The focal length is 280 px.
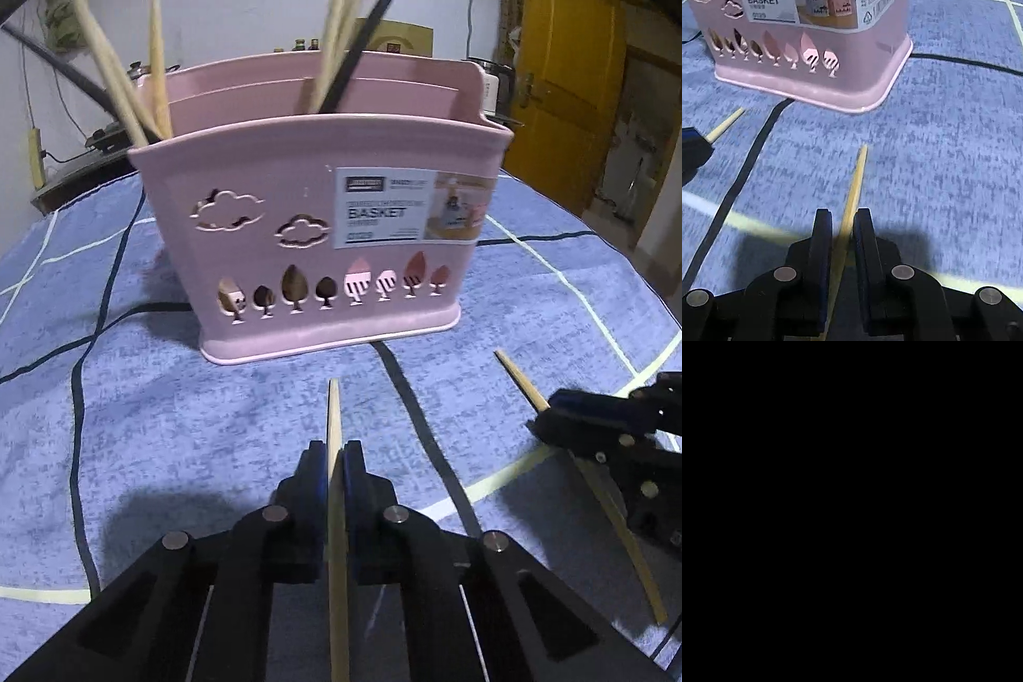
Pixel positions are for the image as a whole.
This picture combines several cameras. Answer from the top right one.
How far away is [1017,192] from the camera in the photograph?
0.13 meters

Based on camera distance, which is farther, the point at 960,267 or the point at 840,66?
the point at 840,66

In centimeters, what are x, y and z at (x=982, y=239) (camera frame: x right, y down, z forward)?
(6.0, 3.2, 11.8)

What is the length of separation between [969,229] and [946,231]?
1.1 cm

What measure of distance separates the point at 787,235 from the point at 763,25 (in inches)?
4.62

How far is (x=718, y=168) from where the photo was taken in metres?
0.15

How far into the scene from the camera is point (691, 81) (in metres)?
0.20

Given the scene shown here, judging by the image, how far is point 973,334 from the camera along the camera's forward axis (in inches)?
2.47

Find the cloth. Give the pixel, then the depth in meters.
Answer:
(980,160), 0.139 meters

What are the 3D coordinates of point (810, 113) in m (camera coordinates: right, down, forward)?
(-0.026, -0.035, 0.169)

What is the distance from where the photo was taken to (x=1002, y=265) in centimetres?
11.0

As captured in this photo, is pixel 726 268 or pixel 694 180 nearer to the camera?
pixel 726 268

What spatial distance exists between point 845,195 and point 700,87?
0.15m

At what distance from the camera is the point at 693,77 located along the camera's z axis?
0.673ft

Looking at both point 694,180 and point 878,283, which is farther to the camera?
point 694,180

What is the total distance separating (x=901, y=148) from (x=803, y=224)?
0.212 ft

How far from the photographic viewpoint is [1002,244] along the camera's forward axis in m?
0.12

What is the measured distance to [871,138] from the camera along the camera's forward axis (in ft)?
0.51
